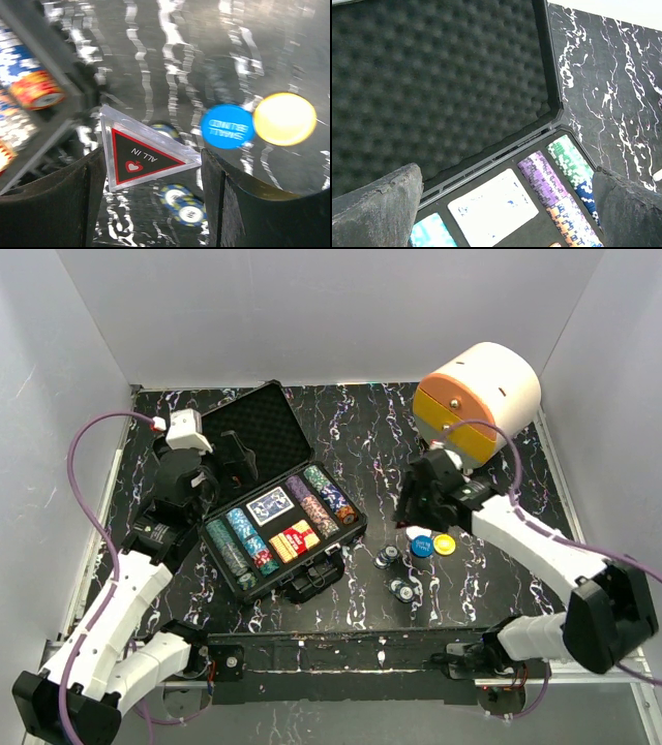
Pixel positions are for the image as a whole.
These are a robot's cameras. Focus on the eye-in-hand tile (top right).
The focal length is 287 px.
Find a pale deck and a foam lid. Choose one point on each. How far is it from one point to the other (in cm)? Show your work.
Pale deck: pixel (493, 211), depth ≈ 33.4 cm
Foam lid: pixel (400, 75), depth ≈ 29.6 cm
Offset across the image ≈ 17.7 cm
Depth offset = 33.4 - 29.6 = 3.8 cm
Straight-line distance = sqrt(offset across the image^2 + depth offset^2) = sqrt(17.7^2 + 3.8^2) = 18.1 cm
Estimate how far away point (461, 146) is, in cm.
35.3
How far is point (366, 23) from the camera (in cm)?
26.3
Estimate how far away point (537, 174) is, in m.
0.361
